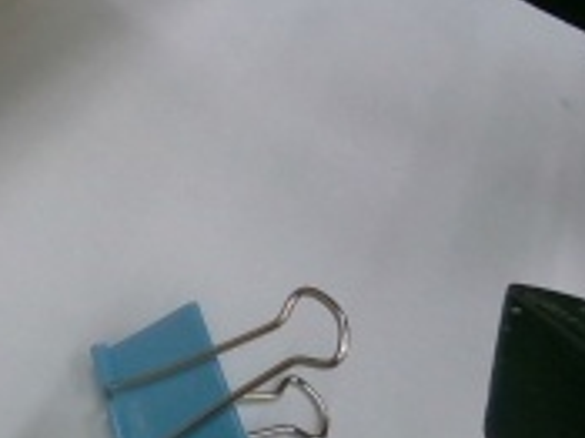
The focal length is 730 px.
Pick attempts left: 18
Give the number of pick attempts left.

18 attempts

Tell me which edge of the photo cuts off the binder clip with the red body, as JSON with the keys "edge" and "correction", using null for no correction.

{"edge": "bottom", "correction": "the binder clip's body is blue, not red"}

Identify the one closer to the camera: pixel (252, 68) or the blue binder clip located at (178, 416).

The blue binder clip located at (178, 416)

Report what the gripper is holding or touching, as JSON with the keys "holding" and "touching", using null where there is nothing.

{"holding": null, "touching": null}

Which is nearer to us in this shot, pixel (172, 215) or pixel (469, 182)?

Pixel (172, 215)

Estimate the camera's range to pixel (138, 198).

8 inches

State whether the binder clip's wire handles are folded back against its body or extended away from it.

extended away from the body

